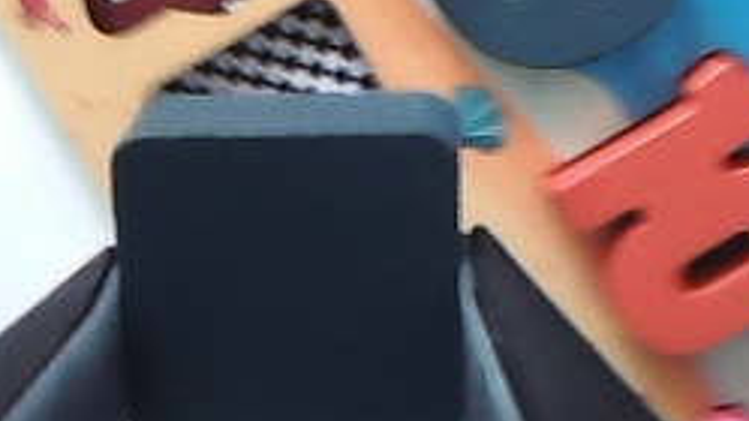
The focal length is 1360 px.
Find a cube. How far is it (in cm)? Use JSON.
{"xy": [290, 227], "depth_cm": 11.2}
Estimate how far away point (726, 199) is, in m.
0.221
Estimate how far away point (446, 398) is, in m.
0.114
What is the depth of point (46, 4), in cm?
22.7
